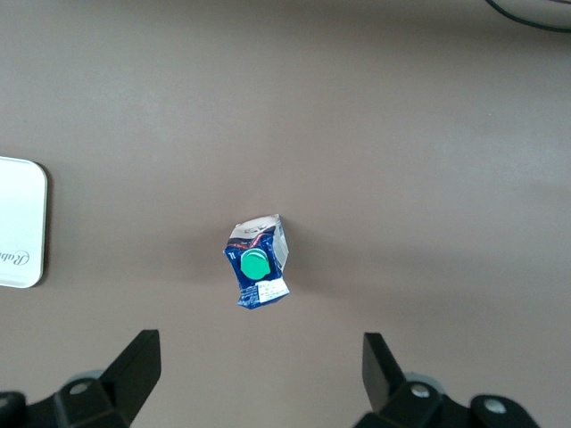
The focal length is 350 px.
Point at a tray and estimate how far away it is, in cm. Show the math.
Location: (22, 224)
Opposite edges: (24, 160), (24, 288)
Size in pixels = 288 - 160 = 128 px
True size: about 22.1 cm
Distance = focal length * true size / size in pixels = 350 * 22.1 / 128 = 60.4 cm
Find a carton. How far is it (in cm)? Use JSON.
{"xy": [257, 262], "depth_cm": 38.8}
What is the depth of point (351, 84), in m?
0.55
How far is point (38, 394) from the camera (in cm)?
62.6
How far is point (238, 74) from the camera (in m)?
0.55
